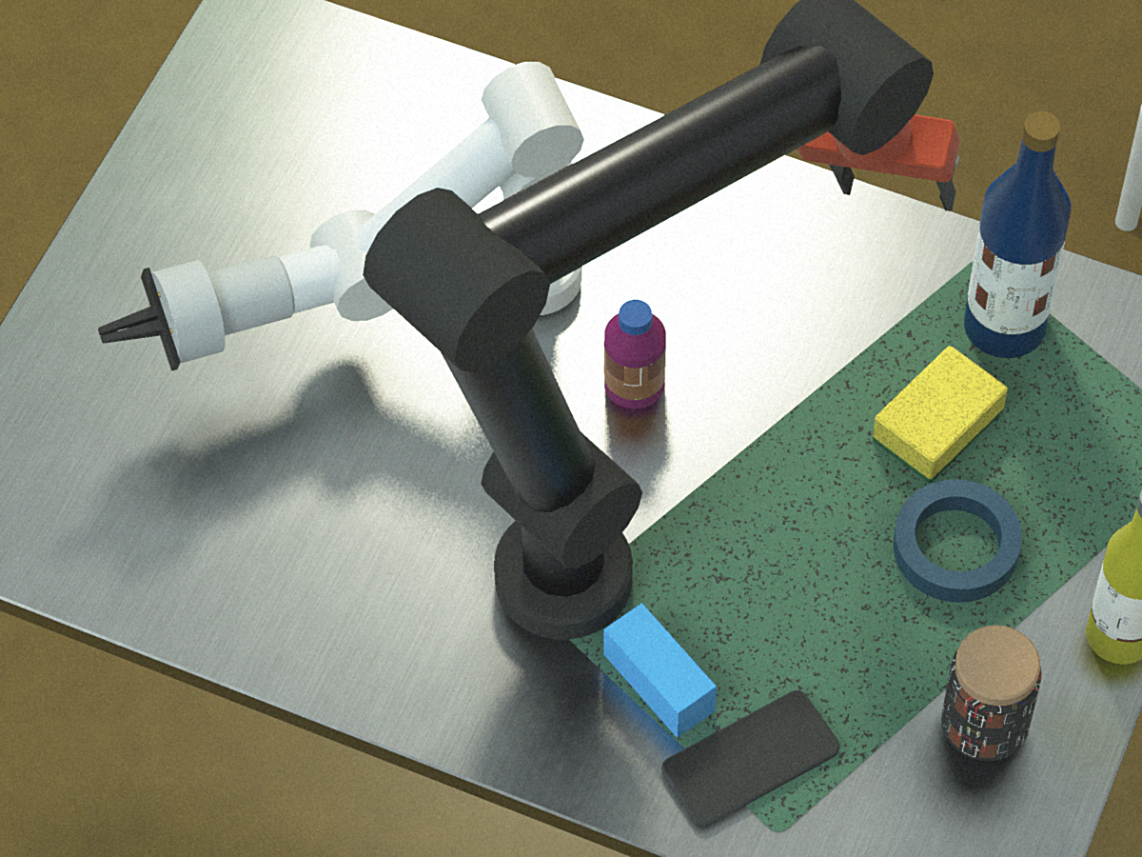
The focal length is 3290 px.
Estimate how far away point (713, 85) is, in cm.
429.6
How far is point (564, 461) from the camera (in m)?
2.63
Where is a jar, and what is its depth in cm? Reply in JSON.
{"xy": [991, 693], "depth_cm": 269.6}
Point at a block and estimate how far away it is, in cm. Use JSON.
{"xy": [659, 670], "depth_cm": 278.5}
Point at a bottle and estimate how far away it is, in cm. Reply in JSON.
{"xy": [1019, 248], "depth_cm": 285.5}
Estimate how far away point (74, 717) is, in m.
3.82
